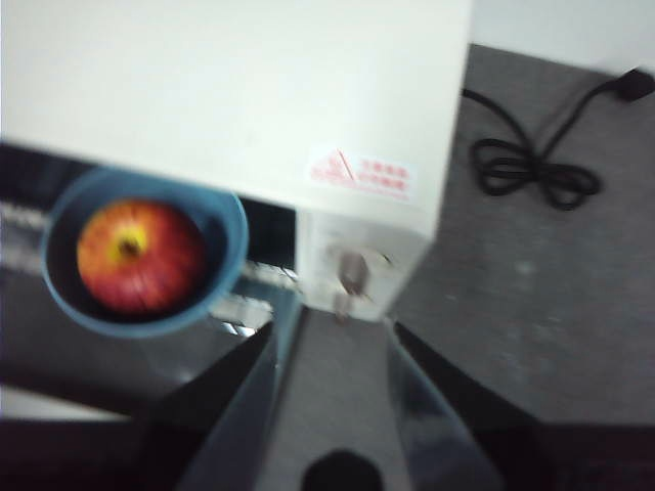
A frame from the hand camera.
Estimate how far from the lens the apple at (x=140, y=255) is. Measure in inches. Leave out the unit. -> 11
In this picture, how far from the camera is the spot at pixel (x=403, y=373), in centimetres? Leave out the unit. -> 11
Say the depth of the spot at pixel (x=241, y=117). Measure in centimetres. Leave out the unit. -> 23
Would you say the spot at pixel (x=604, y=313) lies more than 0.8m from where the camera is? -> No
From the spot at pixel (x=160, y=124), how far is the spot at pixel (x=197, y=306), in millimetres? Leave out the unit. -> 108
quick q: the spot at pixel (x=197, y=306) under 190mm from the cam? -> No
